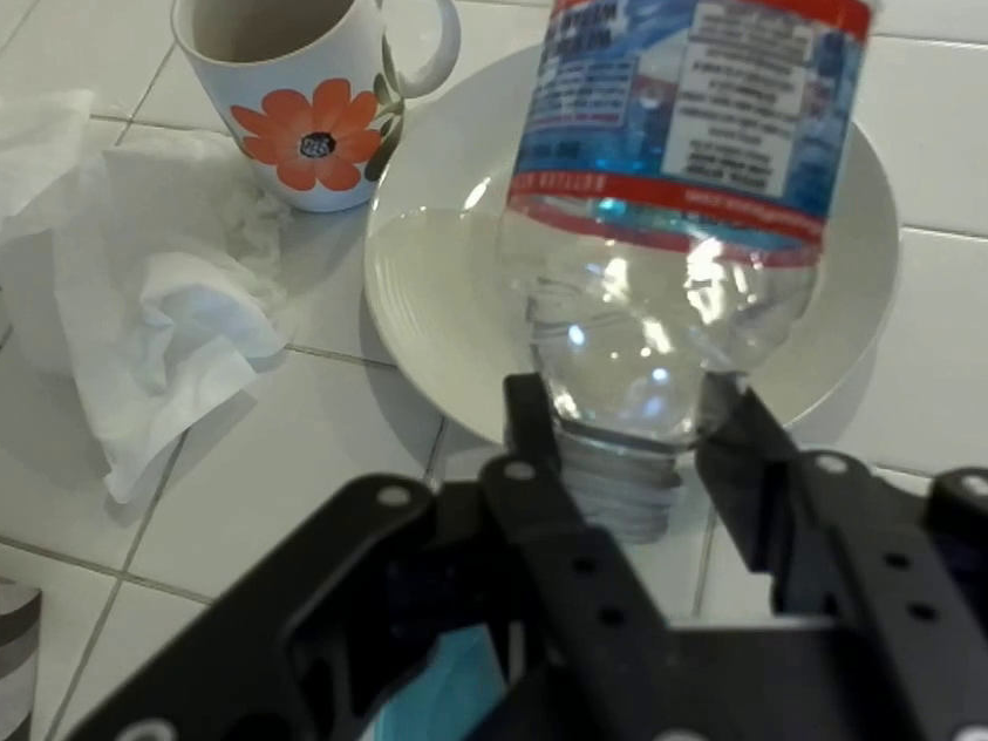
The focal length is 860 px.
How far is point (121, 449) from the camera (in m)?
0.349
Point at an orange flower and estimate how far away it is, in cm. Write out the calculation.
Position in the image: (351, 138)
Opposite edges: (248, 153), (367, 128)
Apparent size = √((367 − 248)² + (153 − 128)²) = 122 px
Physical size ≈ 5.4 cm
Depth = focal length × physical size ÷ apparent size = 860 × 5.4 ÷ 122 = 38.1 cm
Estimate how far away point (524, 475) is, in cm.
12.5
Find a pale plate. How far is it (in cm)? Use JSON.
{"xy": [435, 294], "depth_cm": 36.6}
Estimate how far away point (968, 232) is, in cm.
36.0
